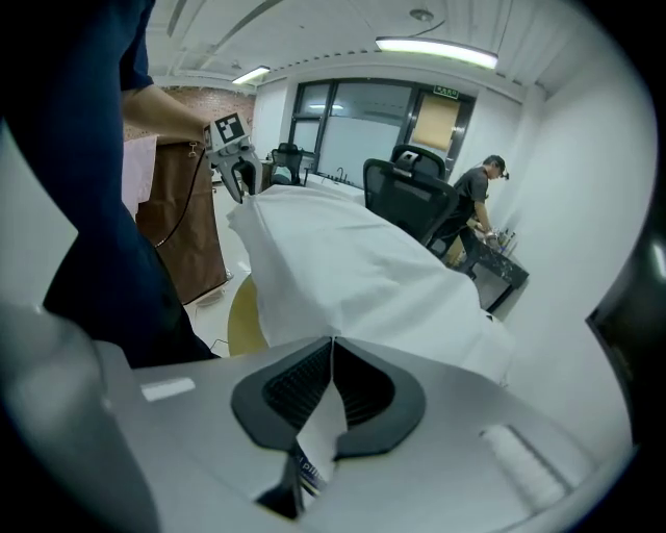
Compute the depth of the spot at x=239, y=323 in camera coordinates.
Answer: 0.280 meters
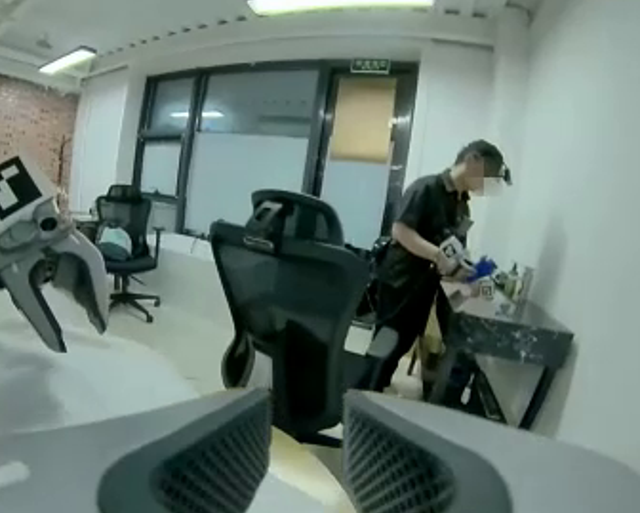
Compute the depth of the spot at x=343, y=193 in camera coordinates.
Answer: 2.823 meters
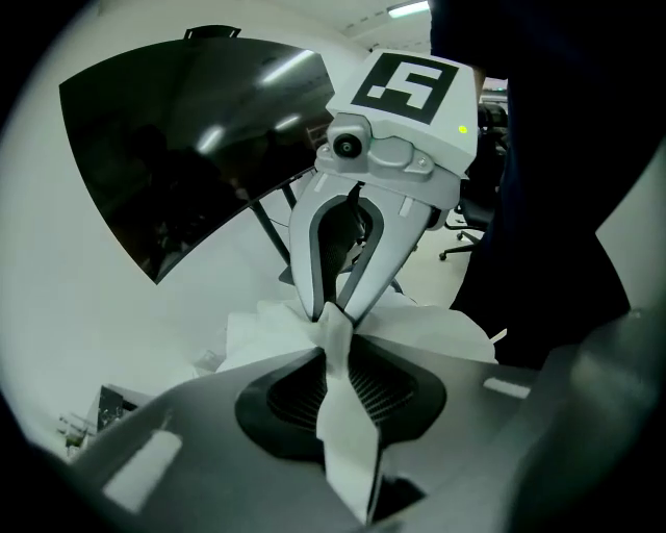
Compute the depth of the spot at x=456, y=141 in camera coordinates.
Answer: 0.070 meters
